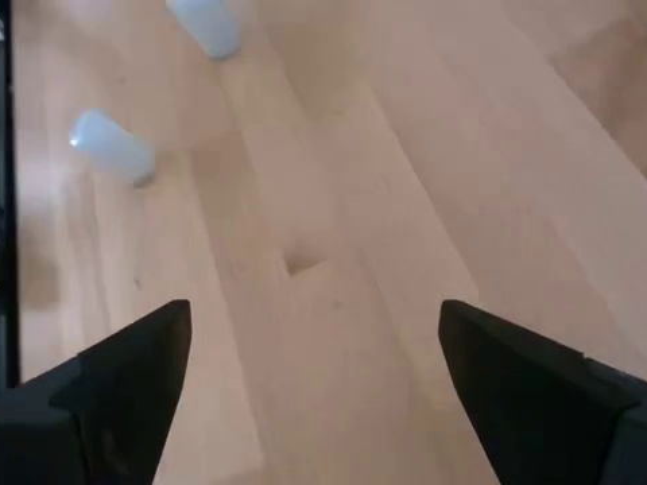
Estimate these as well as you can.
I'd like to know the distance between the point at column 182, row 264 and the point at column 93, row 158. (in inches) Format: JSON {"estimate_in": 3.9}
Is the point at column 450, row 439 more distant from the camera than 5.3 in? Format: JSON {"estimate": true}
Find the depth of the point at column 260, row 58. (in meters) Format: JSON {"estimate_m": 0.340}
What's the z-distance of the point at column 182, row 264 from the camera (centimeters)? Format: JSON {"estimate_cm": 30.1}
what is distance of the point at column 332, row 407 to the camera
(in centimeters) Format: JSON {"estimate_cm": 24.0}
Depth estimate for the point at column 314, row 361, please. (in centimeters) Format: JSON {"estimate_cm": 25.0}
